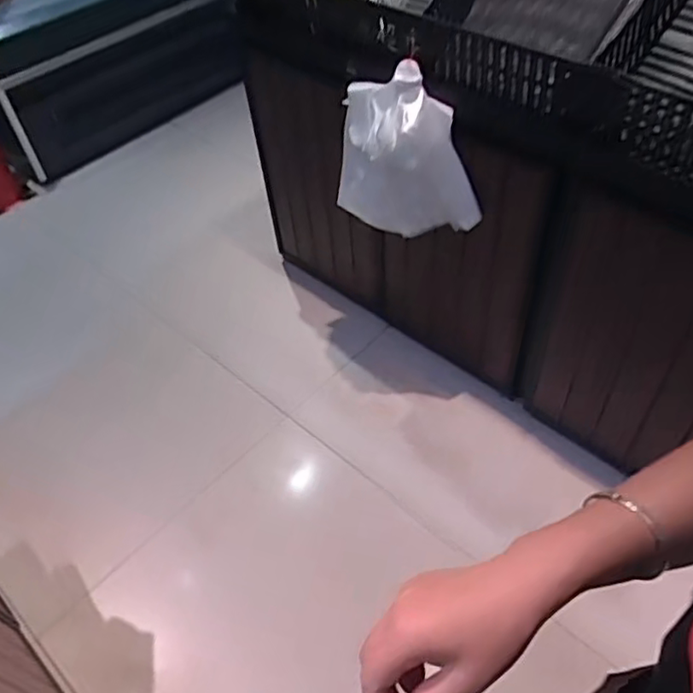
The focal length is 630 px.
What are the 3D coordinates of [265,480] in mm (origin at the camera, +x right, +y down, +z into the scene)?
(-214, 355, 1666)

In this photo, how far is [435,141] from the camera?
1198mm

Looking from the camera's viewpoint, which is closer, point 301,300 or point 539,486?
point 539,486

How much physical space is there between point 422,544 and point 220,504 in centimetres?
53.1

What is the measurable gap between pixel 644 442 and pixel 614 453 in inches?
4.84

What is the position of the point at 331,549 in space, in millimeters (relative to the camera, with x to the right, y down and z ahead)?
(-36, 492, 1524)

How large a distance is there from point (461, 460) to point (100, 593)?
35.87 inches

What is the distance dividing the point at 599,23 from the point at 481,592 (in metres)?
1.141

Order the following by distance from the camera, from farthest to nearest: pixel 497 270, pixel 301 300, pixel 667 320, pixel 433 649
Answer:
1. pixel 301 300
2. pixel 497 270
3. pixel 667 320
4. pixel 433 649

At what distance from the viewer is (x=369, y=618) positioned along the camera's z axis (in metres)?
1.406

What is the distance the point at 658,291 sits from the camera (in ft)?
3.570

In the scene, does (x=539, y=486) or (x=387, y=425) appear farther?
(x=387, y=425)

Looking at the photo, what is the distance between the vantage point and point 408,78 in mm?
1209

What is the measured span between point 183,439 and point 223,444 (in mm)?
116

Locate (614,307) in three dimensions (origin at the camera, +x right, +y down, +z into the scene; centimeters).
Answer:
(51.5, -7.5, 121.0)

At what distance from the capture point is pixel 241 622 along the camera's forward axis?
56.54 inches

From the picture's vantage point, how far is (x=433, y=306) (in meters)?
1.600

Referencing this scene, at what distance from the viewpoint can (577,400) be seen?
150.2 cm

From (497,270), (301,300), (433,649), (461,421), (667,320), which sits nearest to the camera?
(433,649)

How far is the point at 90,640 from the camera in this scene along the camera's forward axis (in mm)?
1386

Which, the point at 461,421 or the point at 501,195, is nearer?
the point at 501,195

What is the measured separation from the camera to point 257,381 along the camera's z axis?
1.828 metres

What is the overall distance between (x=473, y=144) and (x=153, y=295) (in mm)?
1280
